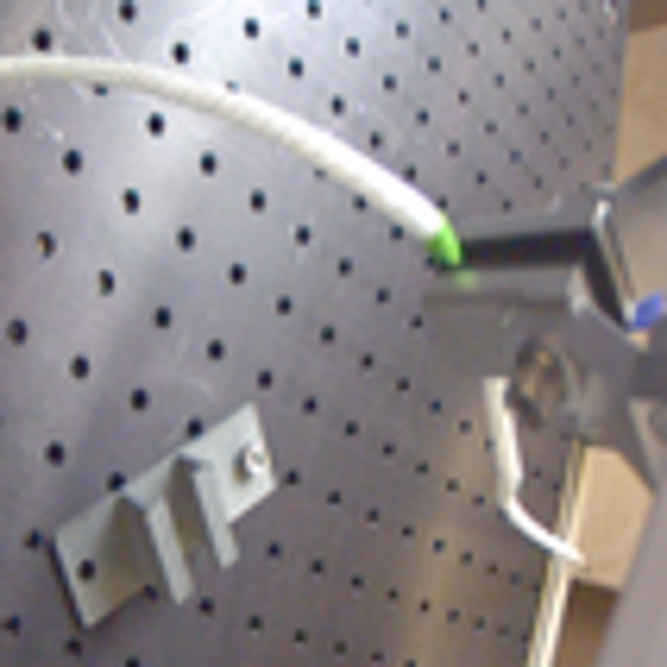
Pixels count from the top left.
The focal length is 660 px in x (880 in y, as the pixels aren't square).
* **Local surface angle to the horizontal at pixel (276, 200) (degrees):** 0
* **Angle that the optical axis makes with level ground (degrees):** 52
